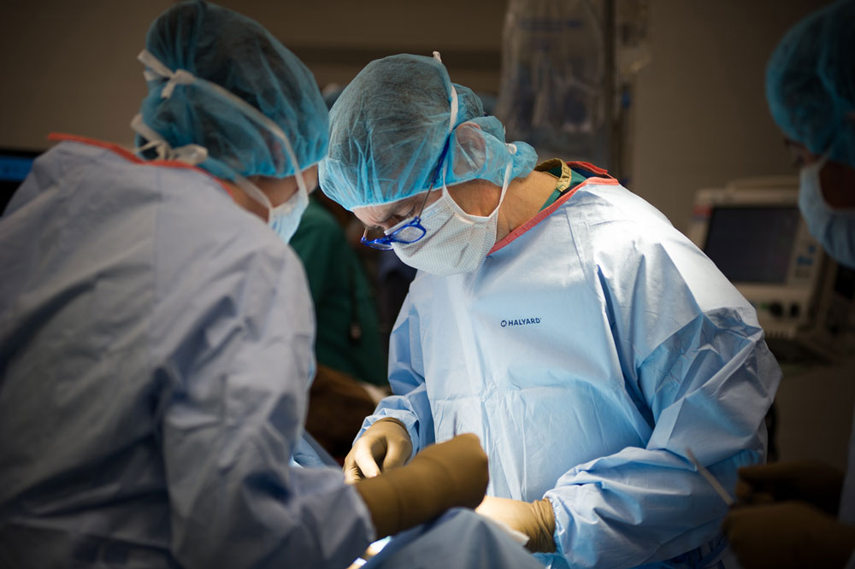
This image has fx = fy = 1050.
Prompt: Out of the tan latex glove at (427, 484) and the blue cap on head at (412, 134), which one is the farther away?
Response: Between the blue cap on head at (412, 134) and the tan latex glove at (427, 484), the one that lies farther from the camera is the blue cap on head.

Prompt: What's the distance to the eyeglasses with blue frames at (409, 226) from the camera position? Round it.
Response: In this image, the depth of the eyeglasses with blue frames at (409, 226) is roughly 135 centimetres.

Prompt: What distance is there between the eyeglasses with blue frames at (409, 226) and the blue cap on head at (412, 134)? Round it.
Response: The straight-line distance between the eyeglasses with blue frames at (409, 226) and the blue cap on head at (412, 134) is 13 centimetres.

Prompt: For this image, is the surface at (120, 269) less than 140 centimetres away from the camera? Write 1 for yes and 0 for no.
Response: 1

